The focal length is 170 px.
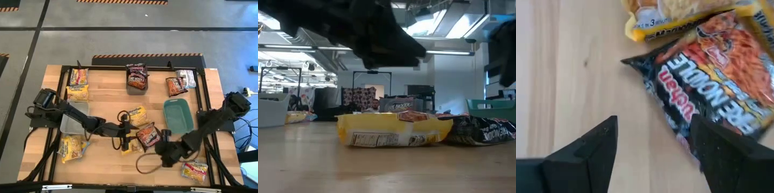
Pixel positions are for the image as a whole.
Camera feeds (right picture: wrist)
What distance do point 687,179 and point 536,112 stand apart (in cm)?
15.0

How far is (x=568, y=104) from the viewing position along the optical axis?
0.517ft

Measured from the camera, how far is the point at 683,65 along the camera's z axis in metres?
0.156

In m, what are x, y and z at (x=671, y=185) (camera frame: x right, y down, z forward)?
(0.024, 0.081, 0.160)

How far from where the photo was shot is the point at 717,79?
0.152 meters

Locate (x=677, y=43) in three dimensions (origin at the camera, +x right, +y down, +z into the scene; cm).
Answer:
(3.0, -4.9, 16.3)

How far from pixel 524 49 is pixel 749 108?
8.22 inches

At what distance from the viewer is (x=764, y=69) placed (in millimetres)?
156

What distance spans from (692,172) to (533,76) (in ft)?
0.565

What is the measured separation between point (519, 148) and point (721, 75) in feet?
0.604

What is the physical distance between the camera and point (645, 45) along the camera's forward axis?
179mm

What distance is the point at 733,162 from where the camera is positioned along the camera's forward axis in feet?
0.227

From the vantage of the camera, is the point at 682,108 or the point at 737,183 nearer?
the point at 737,183

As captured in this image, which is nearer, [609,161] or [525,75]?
[609,161]

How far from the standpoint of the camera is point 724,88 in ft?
0.492

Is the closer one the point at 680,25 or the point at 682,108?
the point at 682,108

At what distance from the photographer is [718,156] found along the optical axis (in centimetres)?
7.9
